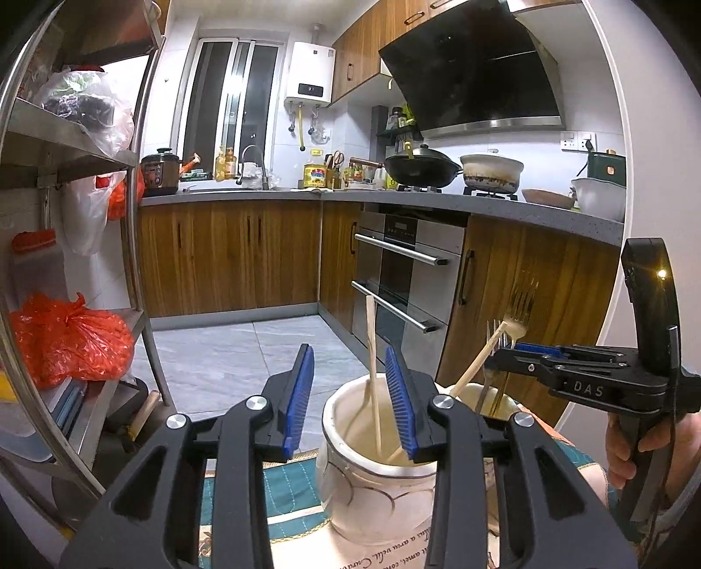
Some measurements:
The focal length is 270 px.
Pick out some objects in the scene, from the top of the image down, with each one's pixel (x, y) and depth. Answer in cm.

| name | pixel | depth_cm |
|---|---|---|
| white water heater | [310, 76] | 155.4 |
| black wok | [427, 167] | 103.7 |
| rice cooker | [161, 170] | 115.5 |
| white cooking pot | [493, 173] | 74.9 |
| white plastic bag | [255, 182] | 174.1 |
| stainless steel oven | [410, 265] | 88.5 |

